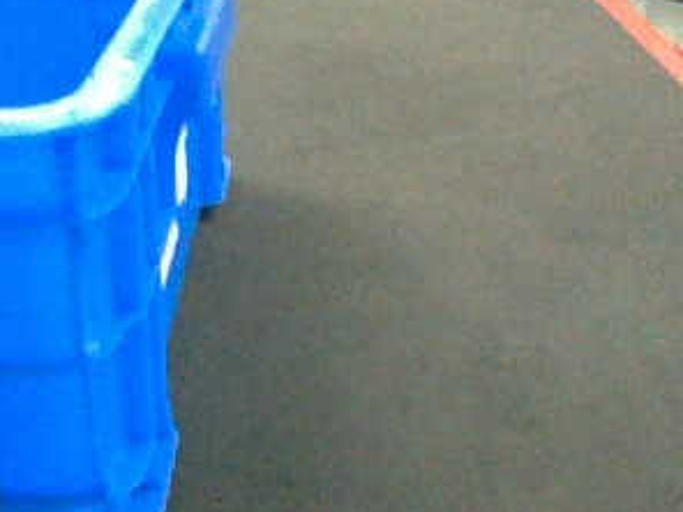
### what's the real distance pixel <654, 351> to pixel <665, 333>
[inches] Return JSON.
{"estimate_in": 0.8}

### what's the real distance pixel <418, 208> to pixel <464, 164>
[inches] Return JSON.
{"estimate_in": 3.1}

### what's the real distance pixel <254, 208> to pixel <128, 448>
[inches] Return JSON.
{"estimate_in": 10.2}

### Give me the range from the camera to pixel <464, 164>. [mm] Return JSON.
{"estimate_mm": 619}

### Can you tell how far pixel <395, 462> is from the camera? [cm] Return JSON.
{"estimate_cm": 36.6}

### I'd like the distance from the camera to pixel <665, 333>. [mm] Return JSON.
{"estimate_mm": 454}

